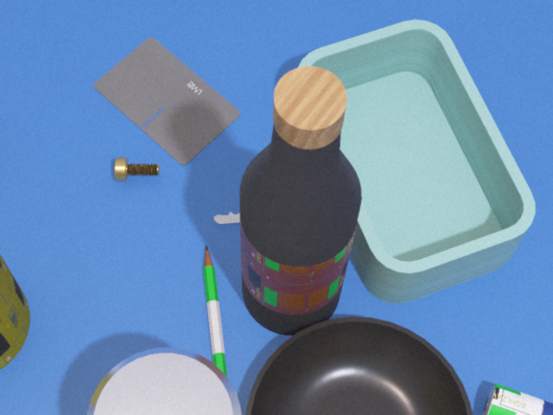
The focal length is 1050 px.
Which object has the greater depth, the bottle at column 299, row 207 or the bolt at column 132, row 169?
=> the bolt
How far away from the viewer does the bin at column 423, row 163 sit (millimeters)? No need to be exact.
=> 675 mm
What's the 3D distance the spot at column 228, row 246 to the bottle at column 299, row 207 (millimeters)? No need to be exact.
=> 176 mm
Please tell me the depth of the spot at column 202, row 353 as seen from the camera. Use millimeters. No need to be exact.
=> 624 mm
